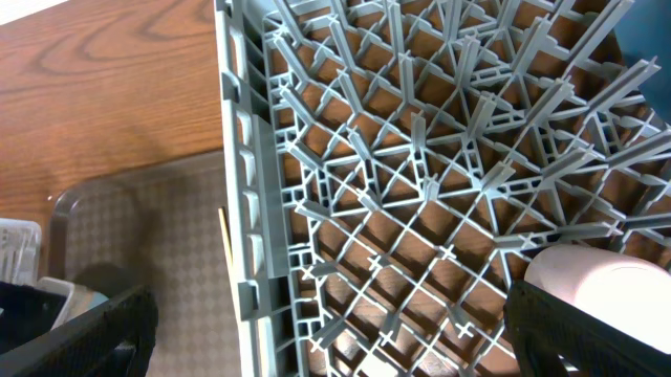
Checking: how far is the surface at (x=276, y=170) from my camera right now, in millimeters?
364 millimeters.
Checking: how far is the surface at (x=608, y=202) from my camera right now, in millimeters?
297 millimeters.
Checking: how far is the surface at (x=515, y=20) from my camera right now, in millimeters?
343 millimeters.
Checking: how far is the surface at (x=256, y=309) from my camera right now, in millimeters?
279 millimeters.
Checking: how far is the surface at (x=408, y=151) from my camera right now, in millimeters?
342 millimeters.
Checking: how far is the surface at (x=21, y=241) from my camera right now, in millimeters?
425 millimeters.
